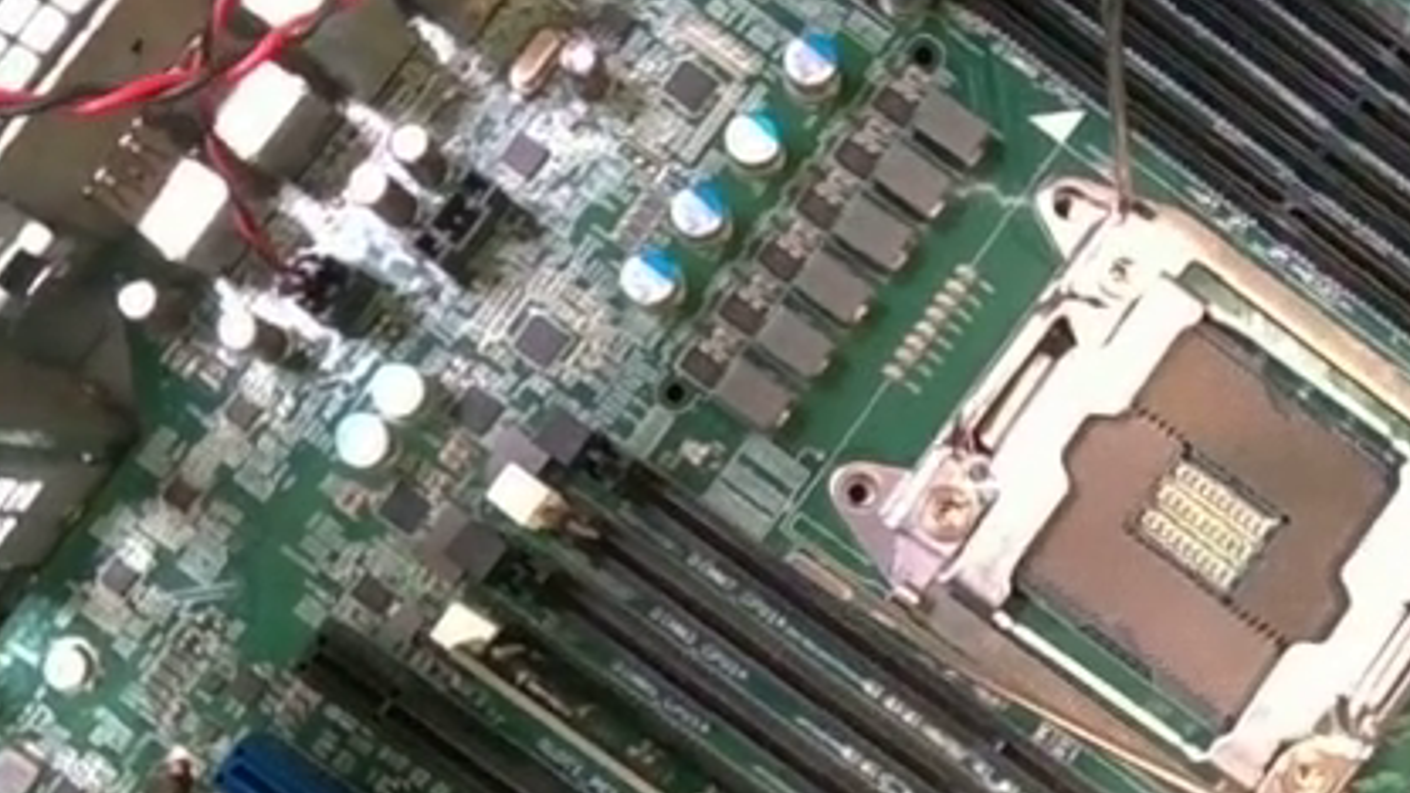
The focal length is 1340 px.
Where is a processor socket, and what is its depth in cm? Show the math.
Pixel: (1198, 530)
Opposite edges: (1057, 720), (1339, 326)
Size in the image = √((1339 - 1057)² + (720 - 326)²) = 485 px
Actual size ≈ 7.8 cm
Depth = focal length × actual size / size in the image = 1340 × 7.8 / 485 = 21.6 cm
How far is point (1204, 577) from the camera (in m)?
0.211
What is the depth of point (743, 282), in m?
0.210
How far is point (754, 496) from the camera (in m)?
0.210
